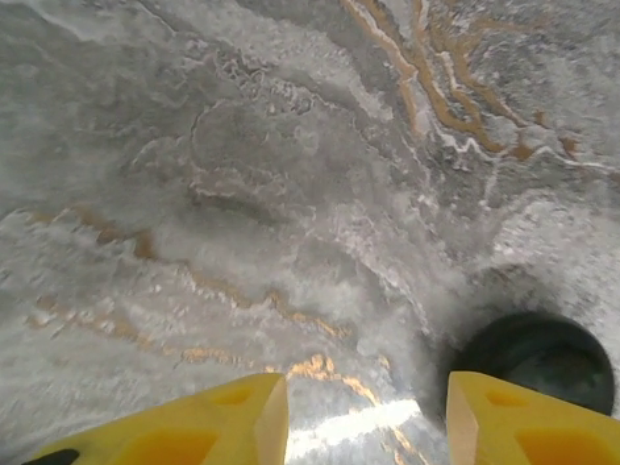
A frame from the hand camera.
Prompt: farther from camera: the point at (x=63, y=221) than the point at (x=517, y=281)? Reply YES or NO.
Response: NO

Prompt: farther from camera: the point at (x=104, y=17) than the point at (x=465, y=427)? Reply YES or NO.
Response: YES

Prompt: At what distance from the camera does the point at (x=221, y=332) appear? Round it. Answer in a sentence.
Response: The point at (x=221, y=332) lies at roughly 13 centimetres from the camera.

Prompt: Depth reading at the point at (x=498, y=237)? Round it. Answer in a sentence.
Response: The z-distance from the camera to the point at (x=498, y=237) is 14 centimetres.

Prompt: Looking at this photo, what's the depth of the point at (x=486, y=57)? Round it. Answer in a sentence.
Response: The point at (x=486, y=57) has a depth from the camera of 13 centimetres.

